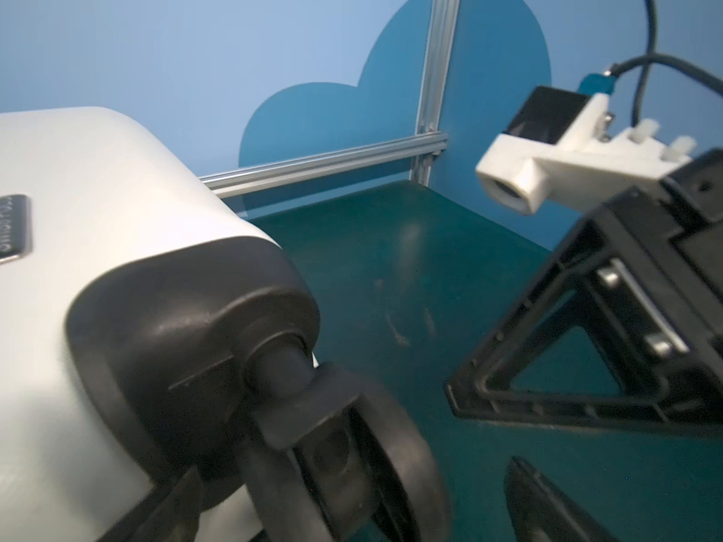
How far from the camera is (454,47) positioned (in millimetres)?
566

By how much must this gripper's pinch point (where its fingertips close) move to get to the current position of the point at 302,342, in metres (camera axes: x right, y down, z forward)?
(-0.017, -0.032, 0.014)

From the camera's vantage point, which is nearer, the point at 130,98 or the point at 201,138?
the point at 130,98

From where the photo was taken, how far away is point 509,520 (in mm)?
218

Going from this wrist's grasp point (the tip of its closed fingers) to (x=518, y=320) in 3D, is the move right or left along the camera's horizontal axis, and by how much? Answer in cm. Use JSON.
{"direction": "right", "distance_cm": 6.3}

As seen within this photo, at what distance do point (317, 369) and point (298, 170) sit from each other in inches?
18.61

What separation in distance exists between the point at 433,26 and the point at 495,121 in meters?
0.194

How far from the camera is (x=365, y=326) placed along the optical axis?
347mm

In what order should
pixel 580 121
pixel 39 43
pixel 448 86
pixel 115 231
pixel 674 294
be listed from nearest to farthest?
1. pixel 674 294
2. pixel 115 231
3. pixel 580 121
4. pixel 39 43
5. pixel 448 86

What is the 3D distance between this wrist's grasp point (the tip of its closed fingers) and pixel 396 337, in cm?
25.0

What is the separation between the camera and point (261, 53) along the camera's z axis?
1.464 ft

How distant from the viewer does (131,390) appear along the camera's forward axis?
7.7 cm

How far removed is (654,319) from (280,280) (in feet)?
0.365

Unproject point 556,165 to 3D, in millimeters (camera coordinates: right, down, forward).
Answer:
(89, -44, 144)

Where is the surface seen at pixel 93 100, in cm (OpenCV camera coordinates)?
(-33.1, -19.6, 37.4)

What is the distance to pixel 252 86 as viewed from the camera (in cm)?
45.9

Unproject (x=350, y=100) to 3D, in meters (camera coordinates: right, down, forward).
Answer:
(-0.021, -0.278, 0.548)

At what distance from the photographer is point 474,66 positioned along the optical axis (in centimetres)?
54.9

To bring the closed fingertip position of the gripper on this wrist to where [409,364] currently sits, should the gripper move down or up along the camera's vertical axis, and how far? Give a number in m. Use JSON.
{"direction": "down", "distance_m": 0.036}

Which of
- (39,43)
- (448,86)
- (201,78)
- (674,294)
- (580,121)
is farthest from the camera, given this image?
(448,86)

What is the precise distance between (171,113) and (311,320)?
1.483ft

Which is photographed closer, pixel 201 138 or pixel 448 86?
pixel 201 138

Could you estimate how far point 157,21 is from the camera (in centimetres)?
37.3

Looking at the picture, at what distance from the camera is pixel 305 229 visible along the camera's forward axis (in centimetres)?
49.7

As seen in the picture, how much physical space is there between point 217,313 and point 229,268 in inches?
0.63

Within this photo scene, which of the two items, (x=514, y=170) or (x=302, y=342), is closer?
(x=302, y=342)

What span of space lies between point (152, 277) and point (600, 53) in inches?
22.07
